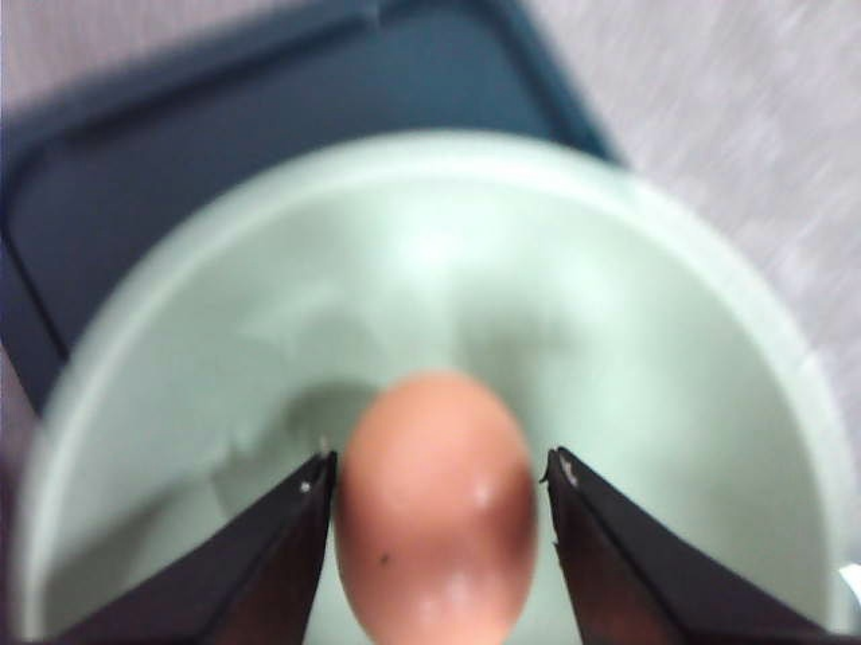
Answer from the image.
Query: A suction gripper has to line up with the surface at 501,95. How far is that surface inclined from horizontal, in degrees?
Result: Approx. 3°.
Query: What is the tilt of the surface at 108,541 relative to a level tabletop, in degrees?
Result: Approx. 62°.
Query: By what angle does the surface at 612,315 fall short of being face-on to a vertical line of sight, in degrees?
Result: Approx. 61°.
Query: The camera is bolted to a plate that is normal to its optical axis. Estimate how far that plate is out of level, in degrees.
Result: Approx. 14°.
